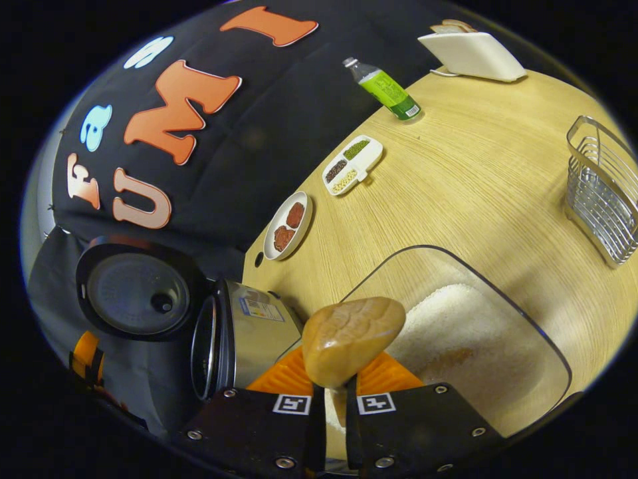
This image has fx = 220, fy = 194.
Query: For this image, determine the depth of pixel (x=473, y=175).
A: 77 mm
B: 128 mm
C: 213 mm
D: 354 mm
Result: C
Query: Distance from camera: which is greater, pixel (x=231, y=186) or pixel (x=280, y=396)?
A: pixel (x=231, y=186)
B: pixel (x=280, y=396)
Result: A
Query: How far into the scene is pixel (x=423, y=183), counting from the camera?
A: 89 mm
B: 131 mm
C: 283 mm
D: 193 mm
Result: C
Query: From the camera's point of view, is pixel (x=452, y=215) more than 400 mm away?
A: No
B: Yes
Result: A
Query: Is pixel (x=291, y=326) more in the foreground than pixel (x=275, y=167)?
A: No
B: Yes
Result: B
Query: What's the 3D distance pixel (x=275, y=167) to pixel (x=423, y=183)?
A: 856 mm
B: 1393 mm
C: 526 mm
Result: C
